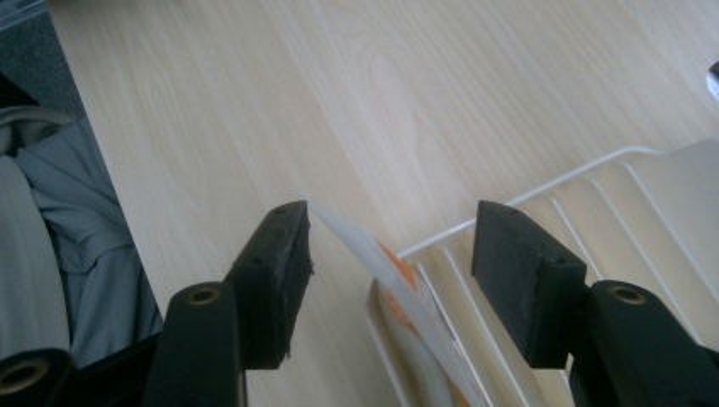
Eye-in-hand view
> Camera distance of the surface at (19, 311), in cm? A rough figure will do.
31 cm
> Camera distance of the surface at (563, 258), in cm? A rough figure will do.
7 cm
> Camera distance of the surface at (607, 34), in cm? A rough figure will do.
33 cm
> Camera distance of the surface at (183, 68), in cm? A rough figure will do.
34 cm
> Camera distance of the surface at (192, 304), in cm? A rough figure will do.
6 cm
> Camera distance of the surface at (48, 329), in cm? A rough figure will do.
31 cm
